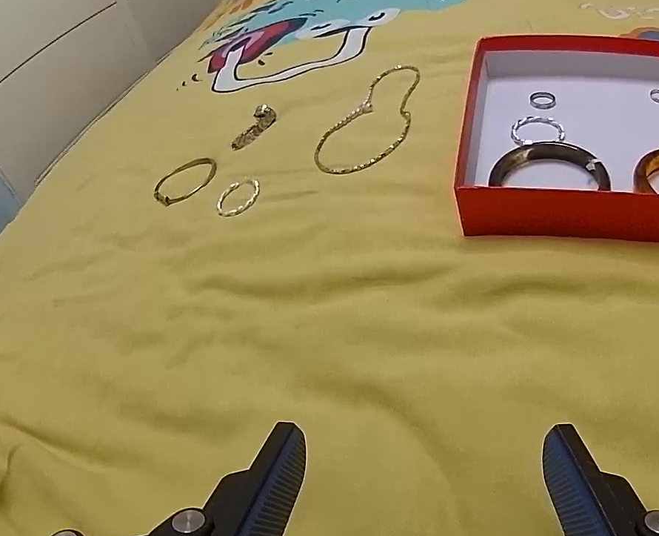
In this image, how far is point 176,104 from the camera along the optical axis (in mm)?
642

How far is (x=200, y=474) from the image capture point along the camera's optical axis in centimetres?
21.5

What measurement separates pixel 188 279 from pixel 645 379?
11.70 inches

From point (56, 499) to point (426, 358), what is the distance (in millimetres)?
263

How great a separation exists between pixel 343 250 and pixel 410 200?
0.055 m

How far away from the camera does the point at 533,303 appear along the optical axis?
20.2 cm

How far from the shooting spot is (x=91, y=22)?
118.6 cm

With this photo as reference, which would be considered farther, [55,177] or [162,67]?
[162,67]

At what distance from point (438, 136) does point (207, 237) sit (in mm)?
192

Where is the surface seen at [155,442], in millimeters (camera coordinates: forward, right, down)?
(242, -106, 98)

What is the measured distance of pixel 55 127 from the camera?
44.05 inches

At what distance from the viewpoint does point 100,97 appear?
4.186ft

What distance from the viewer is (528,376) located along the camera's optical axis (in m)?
0.177

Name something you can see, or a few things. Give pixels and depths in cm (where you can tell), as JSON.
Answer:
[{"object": "yellow bedspread", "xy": [413, 342], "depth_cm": 21.6}, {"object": "gold bangle", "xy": [184, 179]}, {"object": "small twisted gold hoop", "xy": [238, 197]}, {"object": "dark bangle", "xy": [551, 165]}, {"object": "long gold chain", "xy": [369, 123]}, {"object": "red box", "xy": [627, 230], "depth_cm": 20.3}]

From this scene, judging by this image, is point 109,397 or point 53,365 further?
point 53,365

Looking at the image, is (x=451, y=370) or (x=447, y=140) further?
(x=447, y=140)

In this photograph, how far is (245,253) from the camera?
32.1 centimetres

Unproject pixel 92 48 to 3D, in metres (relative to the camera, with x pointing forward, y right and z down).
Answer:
(1.212, -0.794, -0.706)
